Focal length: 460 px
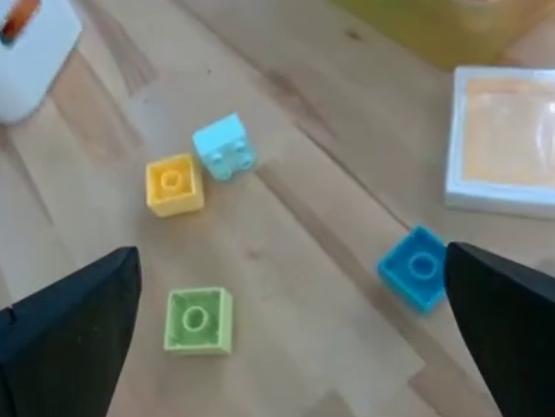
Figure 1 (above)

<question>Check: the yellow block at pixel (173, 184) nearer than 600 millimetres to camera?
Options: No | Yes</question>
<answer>Yes</answer>
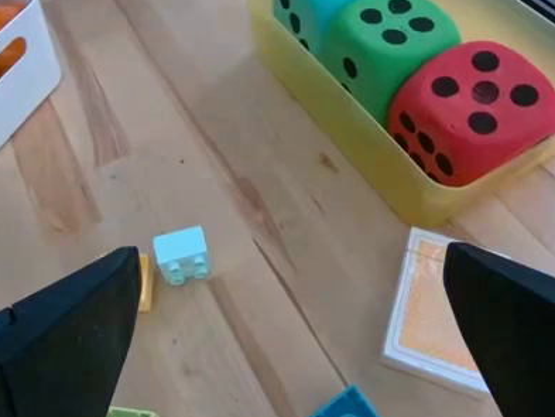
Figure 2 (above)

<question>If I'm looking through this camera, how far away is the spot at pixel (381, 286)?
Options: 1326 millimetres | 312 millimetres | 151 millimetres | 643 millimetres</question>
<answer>312 millimetres</answer>
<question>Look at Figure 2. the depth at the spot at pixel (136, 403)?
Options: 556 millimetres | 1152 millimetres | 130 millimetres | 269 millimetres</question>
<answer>269 millimetres</answer>
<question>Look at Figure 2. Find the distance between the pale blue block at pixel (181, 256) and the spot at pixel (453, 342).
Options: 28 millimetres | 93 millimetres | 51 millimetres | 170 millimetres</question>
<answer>170 millimetres</answer>
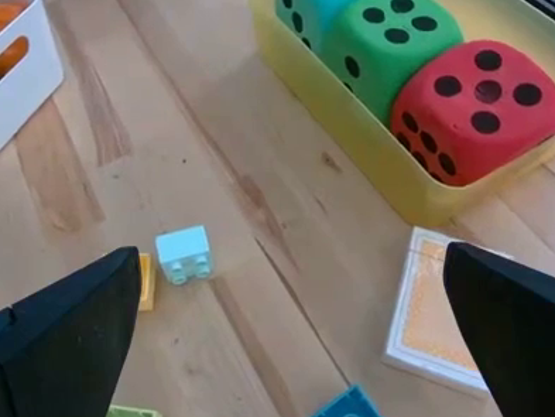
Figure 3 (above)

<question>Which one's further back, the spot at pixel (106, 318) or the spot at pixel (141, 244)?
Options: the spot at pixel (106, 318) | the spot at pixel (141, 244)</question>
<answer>the spot at pixel (141, 244)</answer>
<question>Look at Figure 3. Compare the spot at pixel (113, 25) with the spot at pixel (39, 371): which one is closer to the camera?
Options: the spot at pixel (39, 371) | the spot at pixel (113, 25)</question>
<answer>the spot at pixel (39, 371)</answer>
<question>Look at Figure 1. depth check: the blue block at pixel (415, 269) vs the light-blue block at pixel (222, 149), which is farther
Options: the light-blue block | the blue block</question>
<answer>the light-blue block</answer>
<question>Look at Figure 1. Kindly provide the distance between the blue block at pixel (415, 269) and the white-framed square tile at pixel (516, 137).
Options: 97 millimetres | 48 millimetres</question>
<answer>97 millimetres</answer>
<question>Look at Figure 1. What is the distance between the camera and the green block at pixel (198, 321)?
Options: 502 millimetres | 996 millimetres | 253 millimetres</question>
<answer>253 millimetres</answer>
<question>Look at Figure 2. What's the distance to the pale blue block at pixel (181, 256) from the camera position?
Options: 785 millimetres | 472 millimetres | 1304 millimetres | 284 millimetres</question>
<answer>284 millimetres</answer>
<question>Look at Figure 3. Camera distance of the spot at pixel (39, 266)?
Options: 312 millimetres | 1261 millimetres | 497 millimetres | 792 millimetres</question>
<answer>312 millimetres</answer>
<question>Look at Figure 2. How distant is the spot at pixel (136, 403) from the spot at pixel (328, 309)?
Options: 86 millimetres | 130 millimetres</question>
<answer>130 millimetres</answer>
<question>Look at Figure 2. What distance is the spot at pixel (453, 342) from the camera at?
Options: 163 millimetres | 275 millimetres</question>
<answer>275 millimetres</answer>
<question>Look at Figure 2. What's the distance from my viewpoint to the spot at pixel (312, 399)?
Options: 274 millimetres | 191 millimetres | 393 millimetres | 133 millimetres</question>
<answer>274 millimetres</answer>
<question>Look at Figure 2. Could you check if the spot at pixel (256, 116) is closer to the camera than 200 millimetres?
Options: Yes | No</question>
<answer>No</answer>
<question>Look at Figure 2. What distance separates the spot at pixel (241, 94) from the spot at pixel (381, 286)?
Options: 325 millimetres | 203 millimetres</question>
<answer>203 millimetres</answer>
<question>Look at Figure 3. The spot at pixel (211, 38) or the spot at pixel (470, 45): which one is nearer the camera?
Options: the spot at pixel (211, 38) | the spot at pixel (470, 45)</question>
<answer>the spot at pixel (470, 45)</answer>
